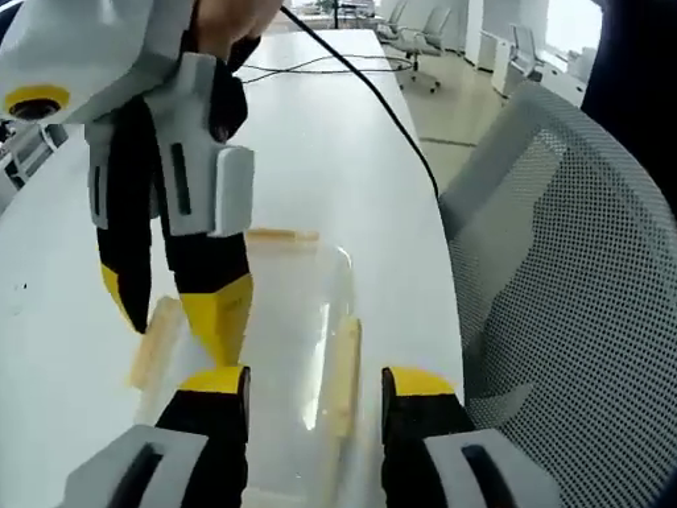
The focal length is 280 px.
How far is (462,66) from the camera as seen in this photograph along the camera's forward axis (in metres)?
3.48

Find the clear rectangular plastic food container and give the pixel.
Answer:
(292, 347)

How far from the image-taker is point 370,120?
427 millimetres

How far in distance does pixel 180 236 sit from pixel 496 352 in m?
0.25

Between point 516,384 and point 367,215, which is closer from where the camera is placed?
point 516,384

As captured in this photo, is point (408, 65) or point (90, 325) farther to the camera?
point (408, 65)

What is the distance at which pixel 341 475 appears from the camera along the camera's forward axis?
14.5 cm

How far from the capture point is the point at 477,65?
3.25 meters

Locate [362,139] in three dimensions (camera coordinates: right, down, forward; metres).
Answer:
(0.037, -0.168, 0.387)

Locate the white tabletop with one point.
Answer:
(57, 310)

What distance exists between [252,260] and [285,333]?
0.08 metres

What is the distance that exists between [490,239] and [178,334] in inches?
12.00

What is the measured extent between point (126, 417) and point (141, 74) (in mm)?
248

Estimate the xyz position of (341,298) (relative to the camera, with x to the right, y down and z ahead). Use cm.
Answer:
(0.2, 3.7, 23.1)

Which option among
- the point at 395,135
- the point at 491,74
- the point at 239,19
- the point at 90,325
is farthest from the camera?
the point at 491,74

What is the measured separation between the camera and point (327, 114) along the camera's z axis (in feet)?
1.47

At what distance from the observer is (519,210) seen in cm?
21.5

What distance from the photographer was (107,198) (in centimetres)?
10.2

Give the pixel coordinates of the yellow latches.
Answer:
[343, 370]

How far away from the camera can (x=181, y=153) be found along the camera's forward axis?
84 millimetres

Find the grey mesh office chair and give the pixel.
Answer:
(573, 310)
